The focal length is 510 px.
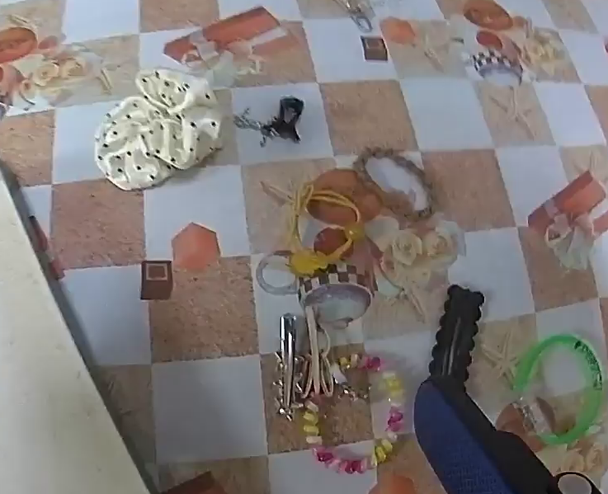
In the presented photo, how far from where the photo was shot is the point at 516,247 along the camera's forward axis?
35.6cm

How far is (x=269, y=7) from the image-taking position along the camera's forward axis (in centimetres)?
39.2

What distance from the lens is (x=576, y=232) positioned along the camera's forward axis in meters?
0.368

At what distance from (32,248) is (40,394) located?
95 millimetres

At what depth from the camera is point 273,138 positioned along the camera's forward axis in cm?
35.4

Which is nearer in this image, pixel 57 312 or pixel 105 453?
pixel 105 453

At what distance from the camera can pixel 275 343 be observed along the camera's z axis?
31.2cm

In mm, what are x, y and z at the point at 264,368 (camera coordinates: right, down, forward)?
(-23, 74, 307)

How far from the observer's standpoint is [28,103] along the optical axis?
339mm

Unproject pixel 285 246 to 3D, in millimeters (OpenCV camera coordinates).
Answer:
(-12, -1, 332)

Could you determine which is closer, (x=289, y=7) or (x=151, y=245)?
(x=151, y=245)

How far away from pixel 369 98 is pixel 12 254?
0.929 ft

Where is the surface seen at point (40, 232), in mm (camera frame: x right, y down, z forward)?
(-177, -9, 312)

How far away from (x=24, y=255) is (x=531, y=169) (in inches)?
15.11

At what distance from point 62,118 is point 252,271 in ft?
0.603

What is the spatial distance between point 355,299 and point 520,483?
25.1 centimetres

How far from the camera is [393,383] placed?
1.029 ft

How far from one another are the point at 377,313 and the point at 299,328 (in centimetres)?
5.2

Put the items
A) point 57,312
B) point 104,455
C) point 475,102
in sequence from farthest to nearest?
point 475,102 > point 57,312 > point 104,455

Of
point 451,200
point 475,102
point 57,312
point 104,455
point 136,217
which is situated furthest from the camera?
point 475,102

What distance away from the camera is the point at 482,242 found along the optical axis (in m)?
0.353

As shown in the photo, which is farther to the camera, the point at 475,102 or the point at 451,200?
the point at 475,102

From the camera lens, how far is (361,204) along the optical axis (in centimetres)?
34.8
